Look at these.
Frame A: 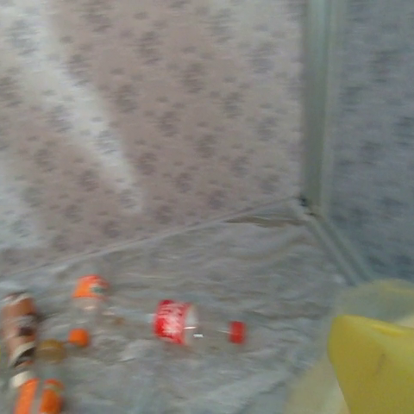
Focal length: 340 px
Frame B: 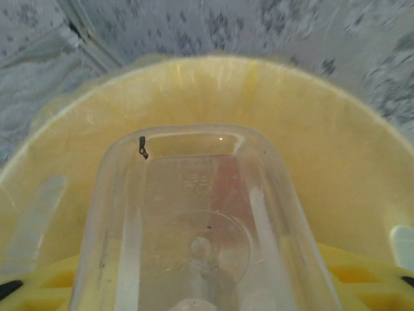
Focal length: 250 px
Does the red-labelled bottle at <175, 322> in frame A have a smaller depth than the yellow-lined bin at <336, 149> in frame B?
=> no
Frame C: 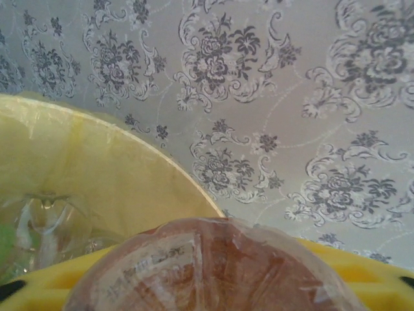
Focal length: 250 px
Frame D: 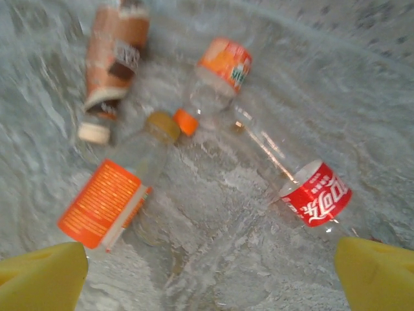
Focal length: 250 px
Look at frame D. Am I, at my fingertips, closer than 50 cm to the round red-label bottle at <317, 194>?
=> yes
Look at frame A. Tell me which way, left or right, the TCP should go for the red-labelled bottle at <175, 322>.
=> right
